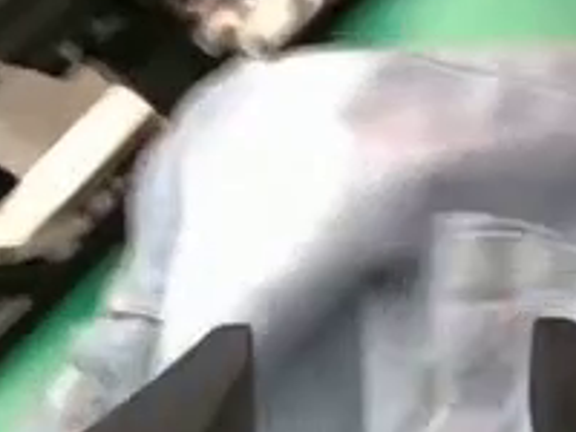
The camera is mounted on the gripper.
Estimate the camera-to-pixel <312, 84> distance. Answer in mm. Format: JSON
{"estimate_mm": 356}
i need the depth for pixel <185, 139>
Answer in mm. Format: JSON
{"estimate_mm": 415}
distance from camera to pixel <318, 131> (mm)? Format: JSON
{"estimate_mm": 334}
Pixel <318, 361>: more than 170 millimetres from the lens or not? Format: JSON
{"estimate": true}
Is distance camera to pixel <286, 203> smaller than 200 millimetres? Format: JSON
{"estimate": false}
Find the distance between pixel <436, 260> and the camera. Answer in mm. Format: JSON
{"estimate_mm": 285}
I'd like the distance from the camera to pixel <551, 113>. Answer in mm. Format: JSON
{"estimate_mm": 285}
